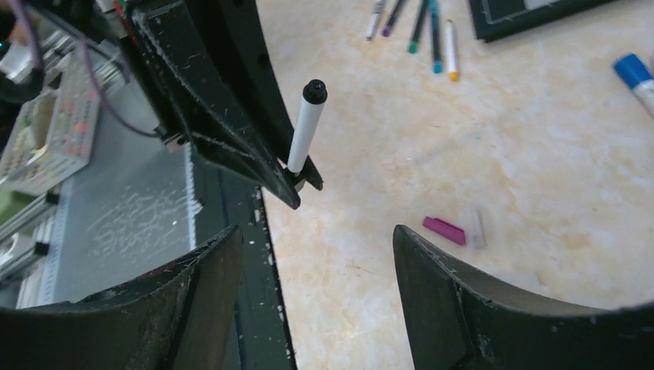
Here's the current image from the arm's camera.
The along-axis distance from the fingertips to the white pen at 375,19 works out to 0.387 m.
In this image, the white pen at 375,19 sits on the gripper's right.
